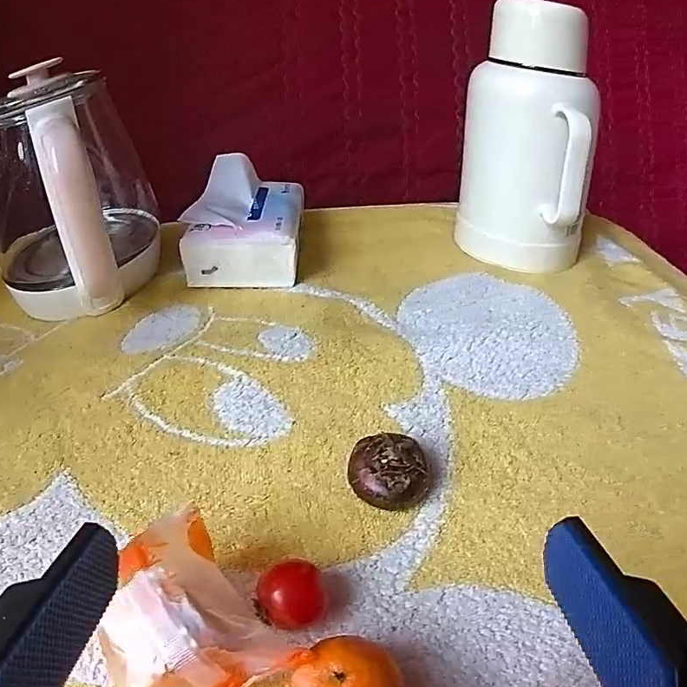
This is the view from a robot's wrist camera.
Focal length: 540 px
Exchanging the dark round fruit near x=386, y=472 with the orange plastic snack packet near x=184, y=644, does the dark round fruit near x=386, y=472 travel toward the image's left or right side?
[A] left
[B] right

A

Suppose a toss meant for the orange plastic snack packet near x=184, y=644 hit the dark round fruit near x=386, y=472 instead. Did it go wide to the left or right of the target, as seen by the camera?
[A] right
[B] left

A

